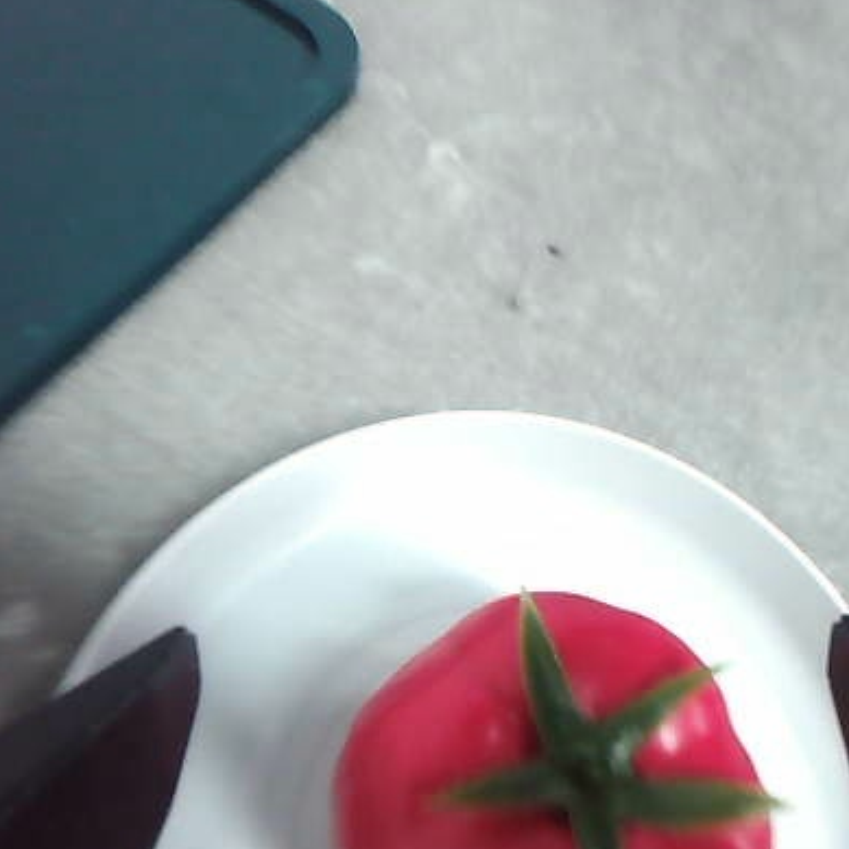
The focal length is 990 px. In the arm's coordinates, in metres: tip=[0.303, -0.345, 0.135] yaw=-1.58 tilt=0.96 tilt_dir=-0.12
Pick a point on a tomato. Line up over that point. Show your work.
Tomato: at (548, 775)
Going straight down, the gripper lands at: (483, 752)
Error right in the image ≈ 0.010 m
Error up in the image ≈ -0.004 m
Image right, in the arm's axes = (cos(yaw), sin(yaw)) = (cos(-1.58), sin(-1.58)) = (-0.009, -1.000)
Image up, in the arm's axes = (-sin(yaw), cos(yaw)) = (1.000, -0.009)
Move = error right * image right + error up * image up = 0.010 * (-0.009, -1.000) + (-0.004) * (1.000, -0.009) = (-0.004, -0.010) m
Target = tip + move = (0.303, -0.345) + (-0.004, -0.010) = (0.299, -0.355) m
Length of the move = sqrt((-0.004)^2 + (-0.010)^2) = 0.011 m
Lined up before the move (within 0.02 m)? 0.011 < 0.02, so yes
